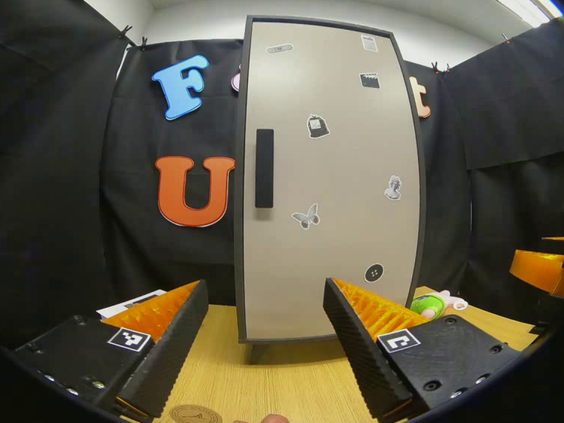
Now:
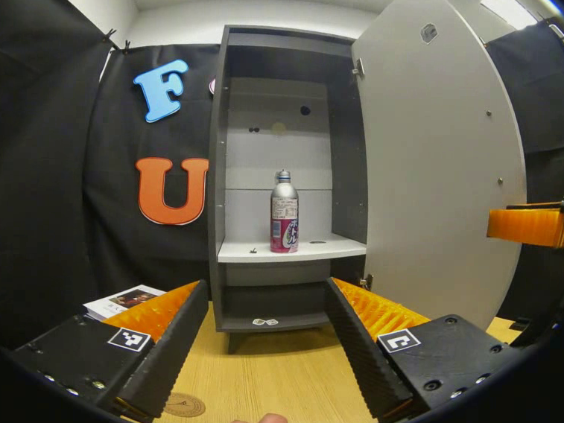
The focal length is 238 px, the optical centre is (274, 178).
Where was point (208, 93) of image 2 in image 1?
[231, 89]
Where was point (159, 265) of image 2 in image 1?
[179, 269]
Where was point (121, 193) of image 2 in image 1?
[139, 193]
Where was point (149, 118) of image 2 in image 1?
[169, 116]
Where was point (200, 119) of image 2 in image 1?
[223, 116]
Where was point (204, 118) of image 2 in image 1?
[227, 114]
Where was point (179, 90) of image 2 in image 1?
[199, 86]
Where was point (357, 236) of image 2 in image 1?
hidden
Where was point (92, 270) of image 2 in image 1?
[109, 274]
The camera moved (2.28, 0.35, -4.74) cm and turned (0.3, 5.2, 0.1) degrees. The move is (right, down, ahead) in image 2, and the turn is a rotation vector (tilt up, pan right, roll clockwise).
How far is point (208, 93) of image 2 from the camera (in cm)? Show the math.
Match in image 1: (231, 89)
Lens distortion: too large to triangulate
Estimated depth ≈ 97.3 cm
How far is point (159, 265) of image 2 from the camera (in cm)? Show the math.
Match in image 1: (179, 269)
Lens distortion: too large to triangulate
Estimated depth ≈ 77.7 cm
